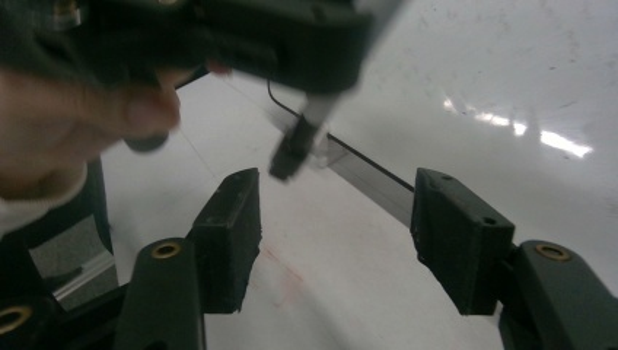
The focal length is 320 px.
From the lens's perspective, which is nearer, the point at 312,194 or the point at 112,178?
the point at 312,194

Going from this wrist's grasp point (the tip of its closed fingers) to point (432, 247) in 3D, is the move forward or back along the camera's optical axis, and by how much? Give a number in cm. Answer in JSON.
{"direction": "back", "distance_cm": 1.9}

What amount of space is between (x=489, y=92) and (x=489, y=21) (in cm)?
4.4

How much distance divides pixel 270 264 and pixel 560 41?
20.9 centimetres

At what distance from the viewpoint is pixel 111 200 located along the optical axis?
1.069 feet

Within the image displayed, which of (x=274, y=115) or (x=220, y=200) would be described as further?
(x=274, y=115)

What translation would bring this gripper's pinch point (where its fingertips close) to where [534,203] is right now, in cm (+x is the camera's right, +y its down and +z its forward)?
(9.9, 0.5, 3.7)

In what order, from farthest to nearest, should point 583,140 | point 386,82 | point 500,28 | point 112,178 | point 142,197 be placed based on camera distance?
point 112,178, point 142,197, point 386,82, point 500,28, point 583,140

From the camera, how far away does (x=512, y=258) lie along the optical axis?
0.236 feet

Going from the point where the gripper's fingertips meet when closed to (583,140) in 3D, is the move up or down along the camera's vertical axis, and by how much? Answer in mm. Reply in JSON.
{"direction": "up", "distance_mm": 24}

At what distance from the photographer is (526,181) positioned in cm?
15.3

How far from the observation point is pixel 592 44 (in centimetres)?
14.4

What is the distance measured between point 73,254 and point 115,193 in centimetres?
130.7

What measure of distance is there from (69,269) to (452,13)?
1583 mm

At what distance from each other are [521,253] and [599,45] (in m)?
0.14

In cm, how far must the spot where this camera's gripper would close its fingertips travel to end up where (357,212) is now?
12.6

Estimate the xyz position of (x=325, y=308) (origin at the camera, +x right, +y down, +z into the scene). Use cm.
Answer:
(1.1, 8.0, 18.9)

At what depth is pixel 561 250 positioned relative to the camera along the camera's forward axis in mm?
67

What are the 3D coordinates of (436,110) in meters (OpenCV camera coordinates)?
(0.079, -0.040, 0.194)

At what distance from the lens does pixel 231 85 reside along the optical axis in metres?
0.45

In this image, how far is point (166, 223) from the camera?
281 mm

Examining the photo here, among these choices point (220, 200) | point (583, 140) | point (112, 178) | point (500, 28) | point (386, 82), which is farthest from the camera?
point (112, 178)

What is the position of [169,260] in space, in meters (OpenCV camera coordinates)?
(-0.029, 0.018, 0.065)

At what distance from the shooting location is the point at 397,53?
22.3cm

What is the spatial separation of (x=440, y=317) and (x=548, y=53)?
14.6 centimetres

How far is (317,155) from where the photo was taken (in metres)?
0.28

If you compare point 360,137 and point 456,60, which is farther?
point 360,137
